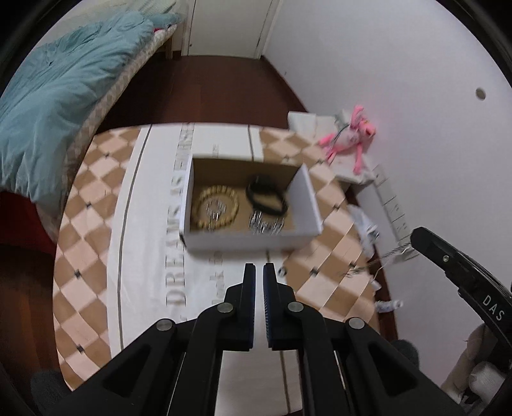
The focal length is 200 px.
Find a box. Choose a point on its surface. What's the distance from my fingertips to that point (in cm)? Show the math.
Where the fingertips would meet: pixel (256, 268), depth ≈ 13.1 cm
Box: pixel (303, 226), depth ≈ 29.5 cm
Ahead = object depth − fingertip depth = 29.5 − 13.1 = 16.4 cm
Right of the fingertips ≈ 7.1 cm
Down from the fingertips ≈ -2.1 cm
Straight-line distance = √(ahead² + right² + down²) = √(16.4² + 7.1² + (-2.1)²) = 18.0 cm
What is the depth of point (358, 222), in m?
0.752
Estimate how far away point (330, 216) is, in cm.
35.8
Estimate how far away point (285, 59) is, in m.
1.348
